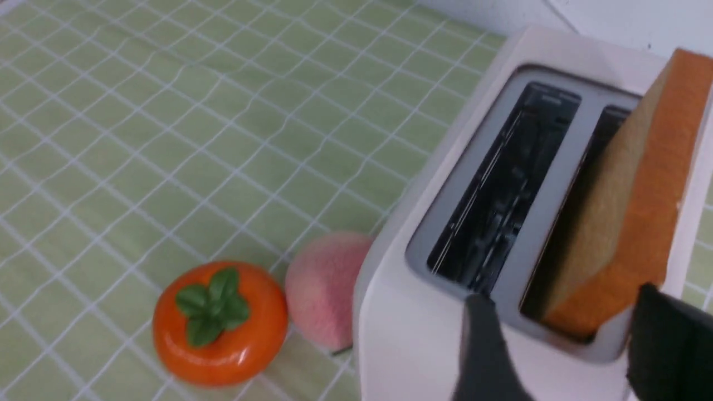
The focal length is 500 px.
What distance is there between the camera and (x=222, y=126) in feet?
1.716

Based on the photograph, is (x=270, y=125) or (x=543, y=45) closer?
(x=543, y=45)

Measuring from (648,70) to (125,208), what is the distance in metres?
0.431

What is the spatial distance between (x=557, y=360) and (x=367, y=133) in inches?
13.30

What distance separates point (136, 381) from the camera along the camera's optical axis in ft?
1.213

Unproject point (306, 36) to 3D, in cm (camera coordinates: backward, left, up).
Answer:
(-59.5, 7.2, 20.4)

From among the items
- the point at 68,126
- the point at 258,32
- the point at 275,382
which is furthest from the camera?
the point at 258,32

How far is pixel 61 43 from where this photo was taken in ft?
2.128

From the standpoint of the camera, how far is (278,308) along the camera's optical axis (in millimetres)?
332

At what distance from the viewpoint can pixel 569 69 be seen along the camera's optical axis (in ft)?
0.858

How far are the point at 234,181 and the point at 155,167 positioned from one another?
8.8 cm

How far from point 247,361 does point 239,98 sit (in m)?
0.323

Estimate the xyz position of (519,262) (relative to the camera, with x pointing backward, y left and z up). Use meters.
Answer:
(-0.206, -0.062, -0.021)

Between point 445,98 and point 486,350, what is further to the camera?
point 445,98

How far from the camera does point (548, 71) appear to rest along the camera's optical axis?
267 mm

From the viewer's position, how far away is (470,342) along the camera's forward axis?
9.1 cm

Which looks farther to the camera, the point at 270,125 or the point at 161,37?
the point at 161,37

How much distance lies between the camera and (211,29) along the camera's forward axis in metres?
0.631

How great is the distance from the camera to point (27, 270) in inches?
17.41

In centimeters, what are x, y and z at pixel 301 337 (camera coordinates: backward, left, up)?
(-37.5, 4.9, -9.5)

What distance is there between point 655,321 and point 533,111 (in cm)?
18.2

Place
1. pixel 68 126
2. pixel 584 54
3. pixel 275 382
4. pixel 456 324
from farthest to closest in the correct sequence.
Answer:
1. pixel 68 126
2. pixel 275 382
3. pixel 584 54
4. pixel 456 324

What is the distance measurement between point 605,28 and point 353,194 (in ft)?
0.922
